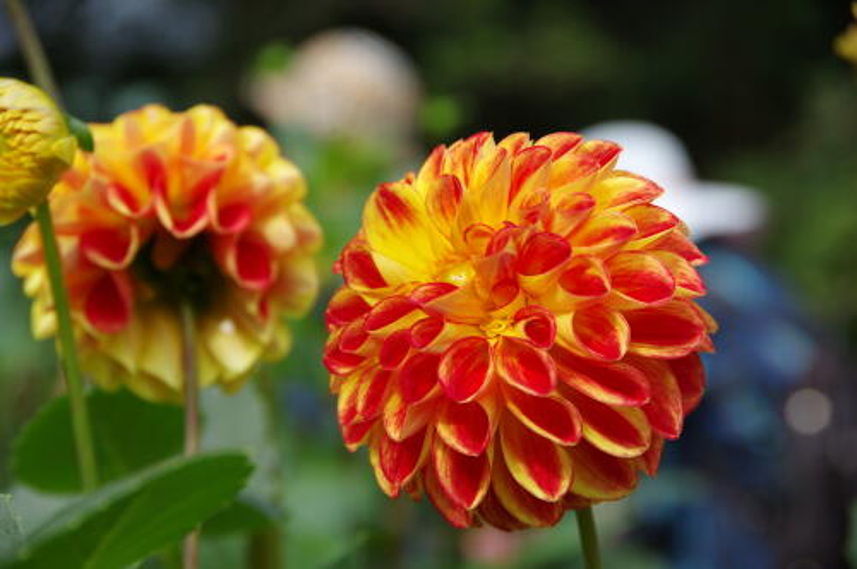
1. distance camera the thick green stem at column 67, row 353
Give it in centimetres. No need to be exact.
50
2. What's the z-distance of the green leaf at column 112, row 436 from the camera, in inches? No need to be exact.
24
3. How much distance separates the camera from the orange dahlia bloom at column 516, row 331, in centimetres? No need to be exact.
46
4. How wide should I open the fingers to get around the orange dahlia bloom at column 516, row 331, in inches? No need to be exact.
4
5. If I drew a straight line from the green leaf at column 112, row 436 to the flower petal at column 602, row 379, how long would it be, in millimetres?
212
